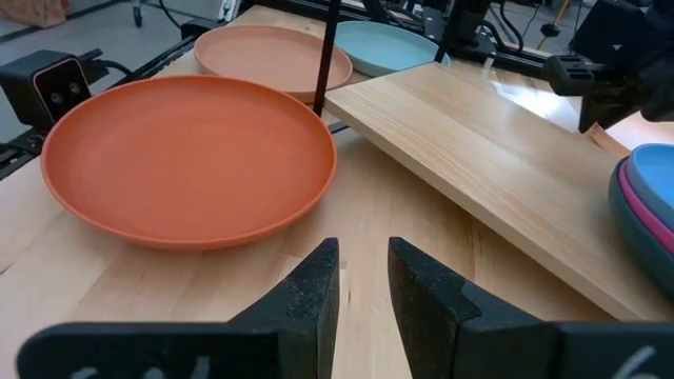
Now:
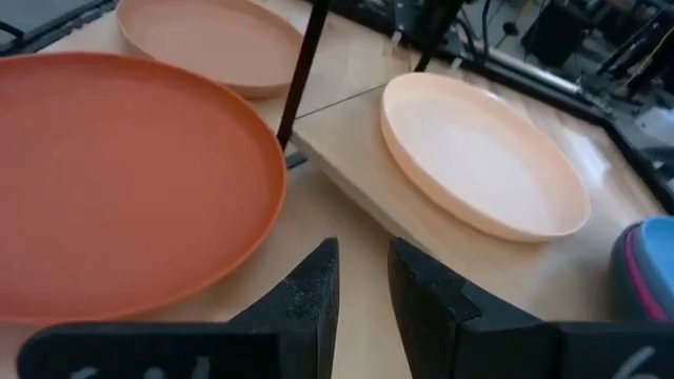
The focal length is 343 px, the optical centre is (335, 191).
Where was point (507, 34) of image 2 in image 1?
[546, 36]
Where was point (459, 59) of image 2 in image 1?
[491, 58]
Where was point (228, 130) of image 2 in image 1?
[286, 124]
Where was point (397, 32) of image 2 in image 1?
[429, 41]
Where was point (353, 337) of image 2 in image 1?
hidden
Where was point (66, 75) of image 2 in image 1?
[166, 93]
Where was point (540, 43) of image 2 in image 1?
[584, 41]
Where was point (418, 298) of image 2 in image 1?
on the gripper
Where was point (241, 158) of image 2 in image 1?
[299, 145]
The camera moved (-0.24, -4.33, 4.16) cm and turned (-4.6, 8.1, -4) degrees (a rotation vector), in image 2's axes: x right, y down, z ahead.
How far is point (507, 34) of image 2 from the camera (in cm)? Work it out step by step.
In image 1: (546, 36)
Lens distortion: small
Without the rotation = (546, 36) rotated by (4.6, -8.1, 4) degrees = (501, 28)
Parallax in x = 501 − 507 = -6 px, too small to triangulate
Estimated depth ≈ 115.0 cm
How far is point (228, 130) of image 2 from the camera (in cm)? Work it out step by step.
In image 1: (286, 124)
Lens distortion: small
Without the rotation = (286, 124) rotated by (4.6, -8.1, 4) degrees = (240, 87)
Parallax in y = 87 − 130 = -43 px
Pixels from centre = 87 − 191 = -104 px
Depth = (focal length × move down − pixels from centre × move ahead) / parallax = (343 × (-4.33) − (-104) × 4.16) / (-43) = (-1485.19 − (-432.64)) / (-43) = -1052.55 / (-43) = 24.5 cm
